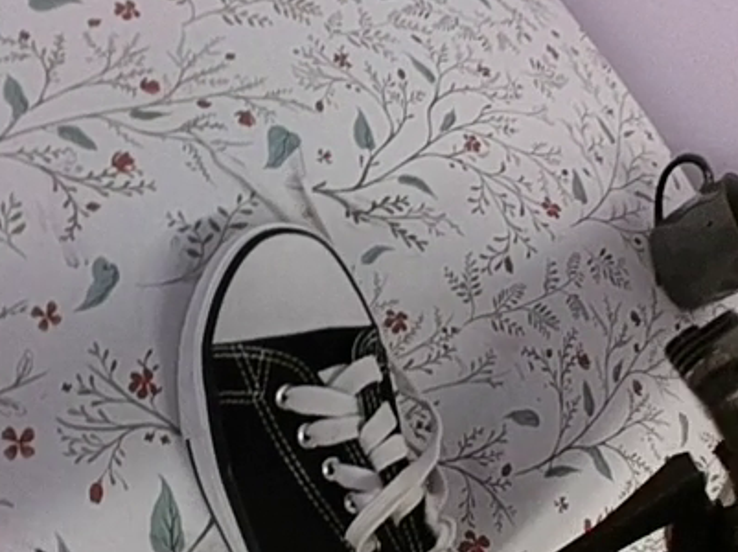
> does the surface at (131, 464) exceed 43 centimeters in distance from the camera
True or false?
False.
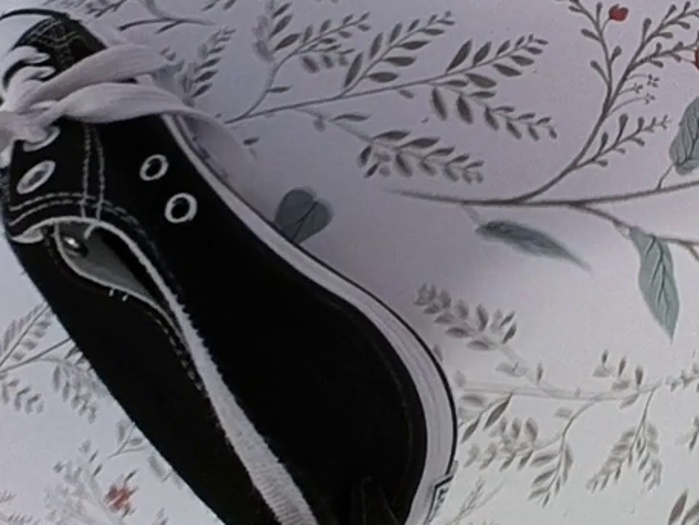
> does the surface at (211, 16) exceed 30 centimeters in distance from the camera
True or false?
False.
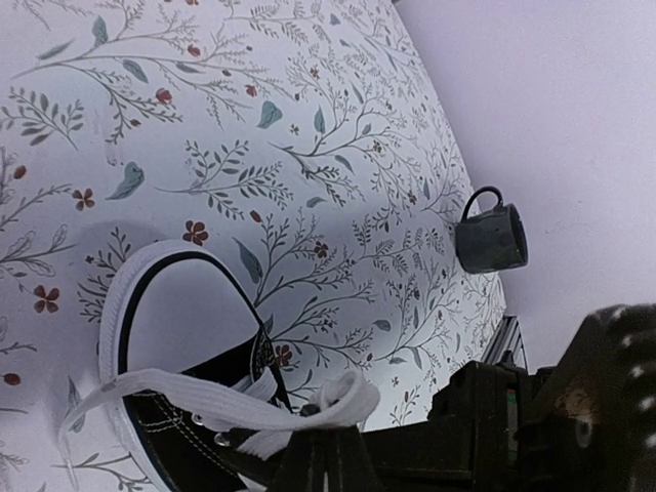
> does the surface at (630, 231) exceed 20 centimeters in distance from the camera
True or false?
True.
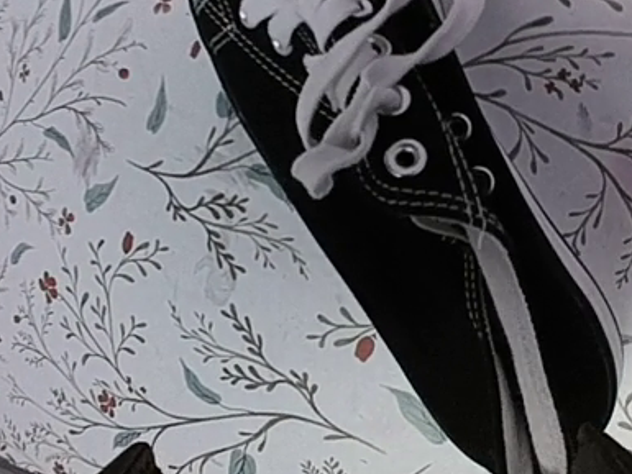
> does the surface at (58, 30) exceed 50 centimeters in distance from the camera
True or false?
False.
